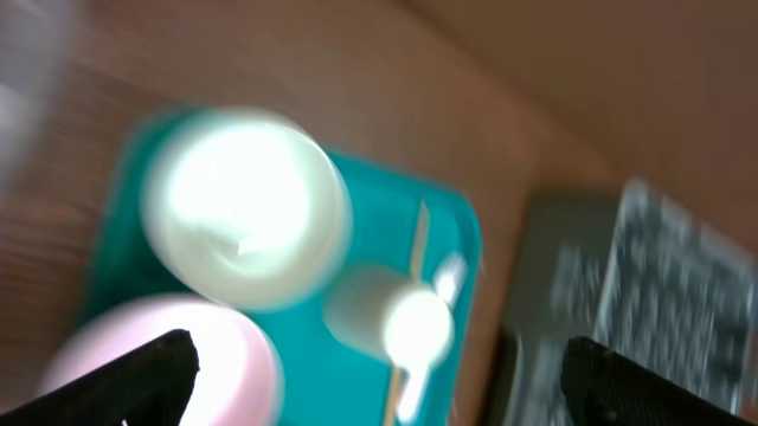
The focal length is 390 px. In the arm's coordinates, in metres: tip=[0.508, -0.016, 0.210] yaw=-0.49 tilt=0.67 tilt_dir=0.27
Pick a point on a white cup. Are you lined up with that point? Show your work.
White cup: pixel (249, 212)
Spot straight below the gripper: (234, 257)
Error right in the image ≈ 0.009 m
Error up in the image ≈ 0.032 m
Image right, in the arm's axes = (cos(yaw), sin(yaw)) = (cos(-0.49), sin(-0.49)) = (0.882, -0.471)
Image up, in the arm's axes = (-sin(yaw), cos(yaw)) = (0.471, 0.882)
Move = error right * image right + error up * image up = 0.009 * (0.882, -0.471) + 0.032 * (0.471, 0.882) = (0.023, 0.024) m
Goal = tip + move = (0.508, -0.016) + (0.023, 0.024) = (0.531, 0.008) m
Length of the move = sqrt(0.023^2 + 0.024^2) = 0.033 m
Lined up (within 0.02 m)? 0.033 >= 0.02, so no
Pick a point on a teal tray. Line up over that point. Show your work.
Teal tray: pixel (335, 379)
Spot straight below the gripper: (234, 257)
Error right in the image ≈ 0.081 m
Error up in the image ≈ -0.107 m
Image right, in the arm's axes = (cos(yaw), sin(yaw)) = (cos(-0.49), sin(-0.49)) = (0.882, -0.471)
Image up, in the arm's axes = (-sin(yaw), cos(yaw)) = (0.471, 0.882)
Move = error right * image right + error up * image up = 0.081 * (0.882, -0.471) + (-0.107) * (0.471, 0.882) = (0.021, -0.133) m
Goal = tip + move = (0.508, -0.016) + (0.021, -0.133) = (0.529, -0.149) m
Length of the move = sqrt(0.021^2 + (-0.133)^2) = 0.135 m
Lined up before moving (within 0.02 m)? 0.135 >= 0.02, so no
